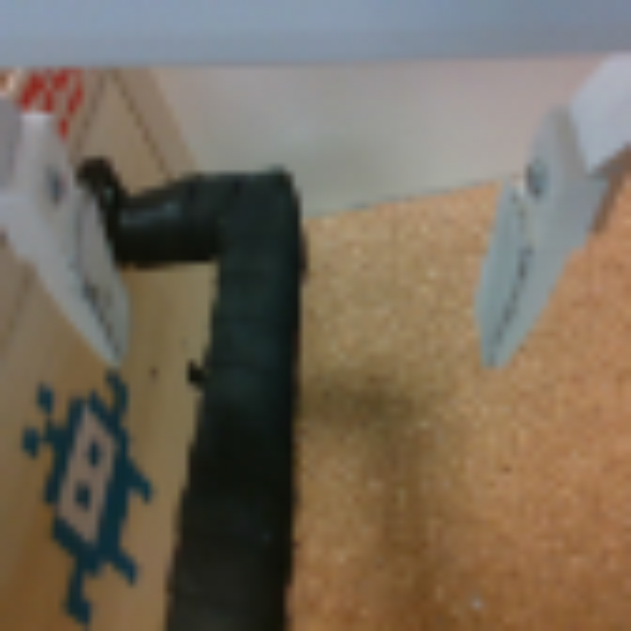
1. How far away does the spot at pixel column 401, row 394 sit from the point where this was shot?
410 mm
2. does the spot at pixel column 364, row 431 exceed 870 mm in distance from the camera
Yes or no?
no
3. Do you think the spot at pixel column 469, row 409 or the drawer at pixel column 56, row 529 is closer to the camera?
the drawer at pixel column 56, row 529
4. How far away from the viewer does the black bar handle at pixel column 229, row 356 sit?
234 mm
